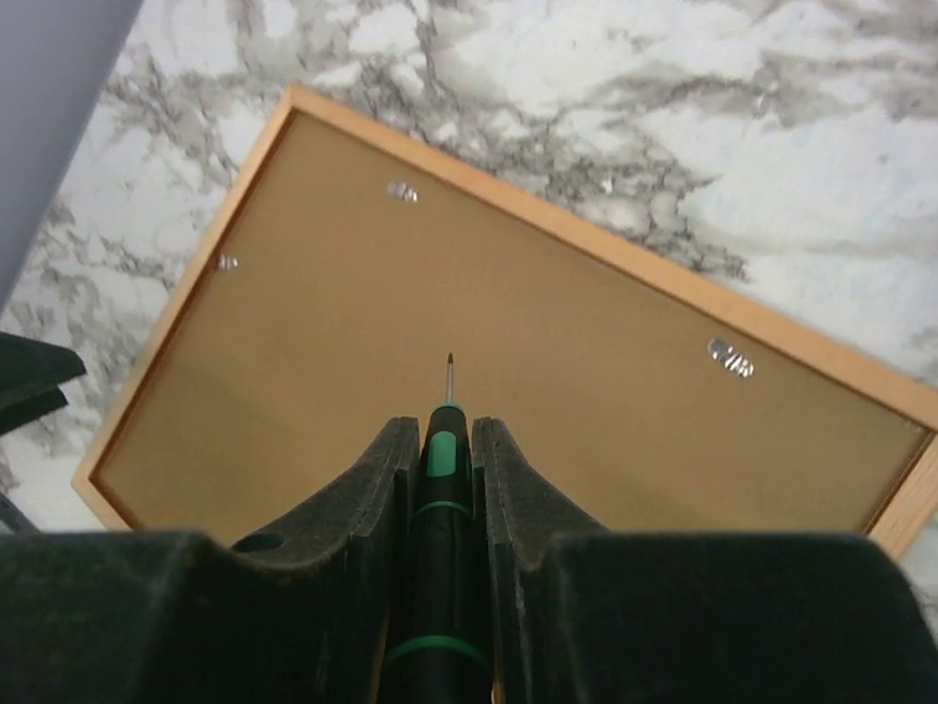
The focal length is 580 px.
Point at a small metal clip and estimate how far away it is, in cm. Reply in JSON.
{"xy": [724, 352], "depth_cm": 27.7}
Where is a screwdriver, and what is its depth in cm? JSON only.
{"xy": [437, 653], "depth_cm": 8.4}
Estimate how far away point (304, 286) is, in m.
0.376
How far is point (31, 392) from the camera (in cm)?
25.2
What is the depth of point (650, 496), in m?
0.280
